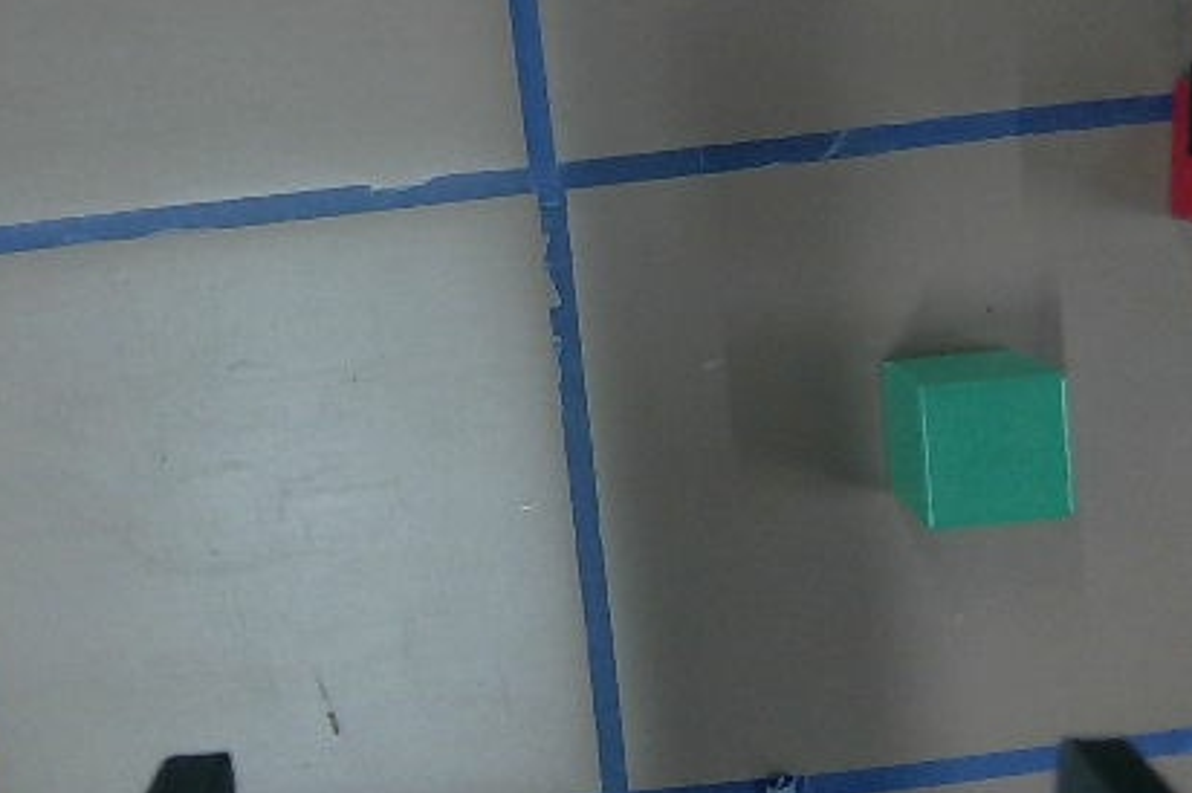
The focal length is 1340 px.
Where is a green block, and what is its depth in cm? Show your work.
Position in the image: (976, 421)
Edges: (890, 446), (1069, 431)
Apparent span = √((1069 - 890)² + (446 - 431)²) = 180 px
Actual span ≈ 6.0 cm
Distance = focal length × actual span / apparent span = 1340 × 6.0 / 180 = 44.7 cm
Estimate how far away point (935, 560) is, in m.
0.50
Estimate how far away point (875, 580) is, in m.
0.50
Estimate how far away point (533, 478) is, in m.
0.49
